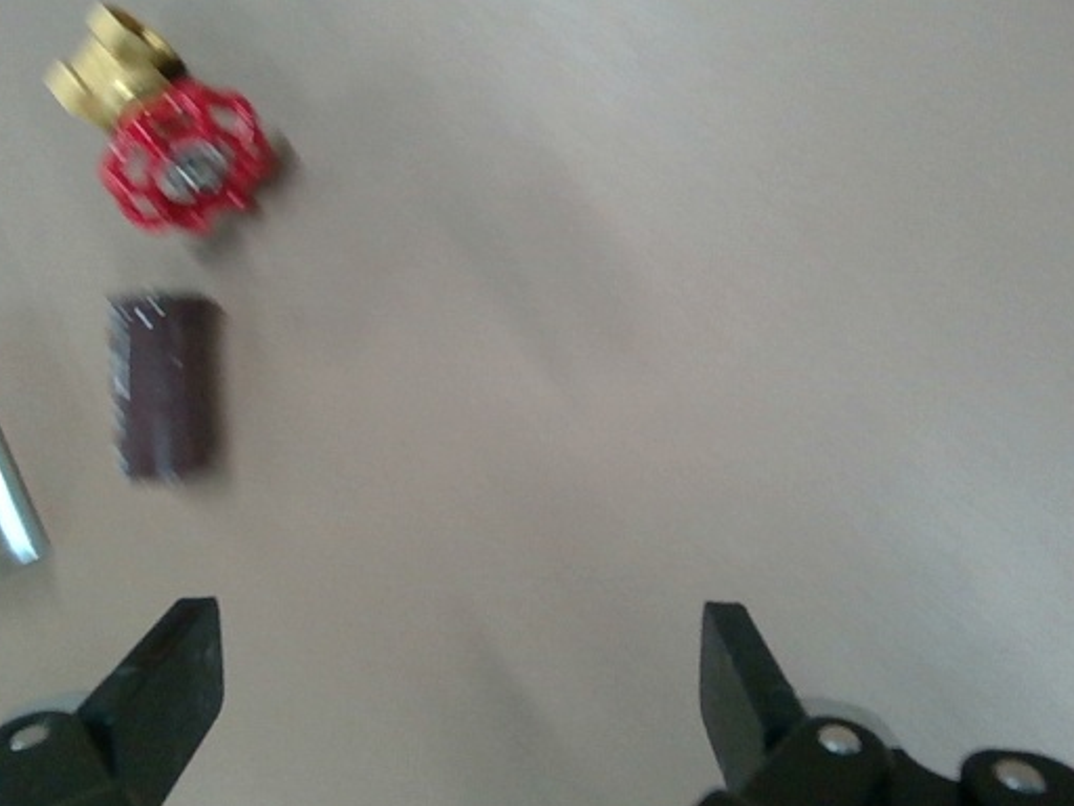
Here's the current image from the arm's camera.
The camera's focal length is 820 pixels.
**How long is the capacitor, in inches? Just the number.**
2.4

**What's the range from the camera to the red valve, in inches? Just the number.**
9.5

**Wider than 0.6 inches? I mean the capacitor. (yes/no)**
yes

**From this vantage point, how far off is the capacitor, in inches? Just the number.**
10.5

